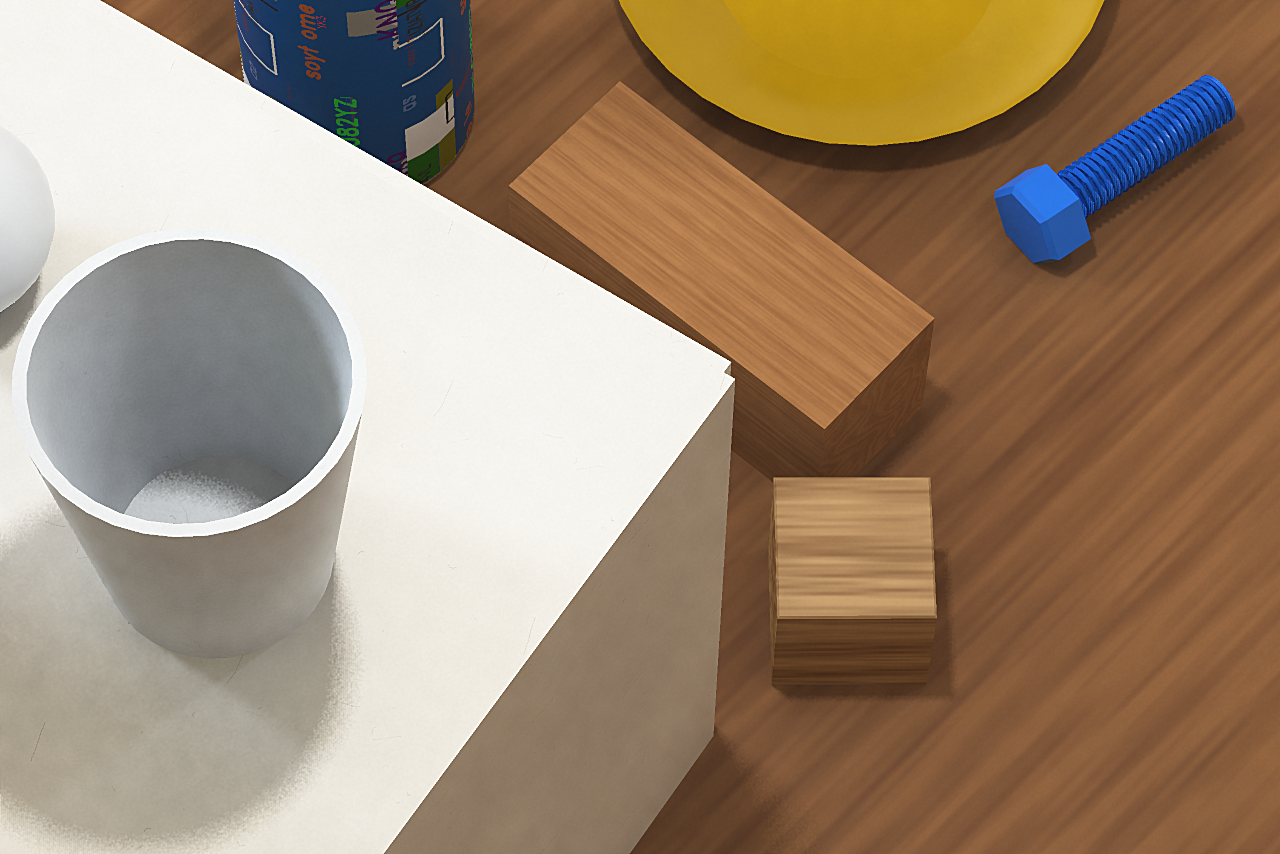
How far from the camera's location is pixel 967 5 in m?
1.28

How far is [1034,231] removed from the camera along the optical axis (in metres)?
1.23

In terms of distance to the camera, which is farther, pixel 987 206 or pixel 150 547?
pixel 987 206

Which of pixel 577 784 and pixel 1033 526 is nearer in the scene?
pixel 577 784

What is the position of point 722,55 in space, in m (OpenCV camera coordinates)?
(0.024, -0.109, 1.263)

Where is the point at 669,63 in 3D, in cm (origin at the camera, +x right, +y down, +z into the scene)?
(0.9, -10.5, 125.2)

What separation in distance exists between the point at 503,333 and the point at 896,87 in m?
0.29

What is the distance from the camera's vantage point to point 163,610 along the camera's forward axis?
0.93 m

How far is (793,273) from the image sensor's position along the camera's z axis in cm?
118.3

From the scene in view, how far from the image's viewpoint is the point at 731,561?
119.7cm

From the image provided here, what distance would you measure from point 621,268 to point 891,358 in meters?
0.08

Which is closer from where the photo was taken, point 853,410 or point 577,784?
point 577,784

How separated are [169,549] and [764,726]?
315mm

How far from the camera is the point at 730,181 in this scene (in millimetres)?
1197

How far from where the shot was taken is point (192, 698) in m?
0.96

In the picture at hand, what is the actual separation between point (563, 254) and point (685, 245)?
0.04m

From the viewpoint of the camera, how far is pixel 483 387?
99.6cm

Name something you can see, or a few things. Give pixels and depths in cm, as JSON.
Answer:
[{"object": "bolt", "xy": [1106, 172], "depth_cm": 123.7}, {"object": "cup", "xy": [197, 430], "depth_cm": 97.3}]
